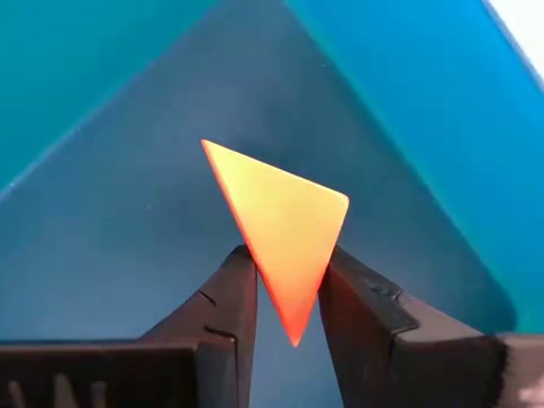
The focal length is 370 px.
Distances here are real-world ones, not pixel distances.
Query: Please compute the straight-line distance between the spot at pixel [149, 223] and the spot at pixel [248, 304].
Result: around 8.0 cm
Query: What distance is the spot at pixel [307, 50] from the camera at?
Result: around 12.9 cm
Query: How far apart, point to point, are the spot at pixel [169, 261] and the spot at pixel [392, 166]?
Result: around 9.2 cm
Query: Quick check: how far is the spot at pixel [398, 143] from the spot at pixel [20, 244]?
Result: around 15.1 cm
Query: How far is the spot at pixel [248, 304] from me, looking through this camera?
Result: around 7.5 cm
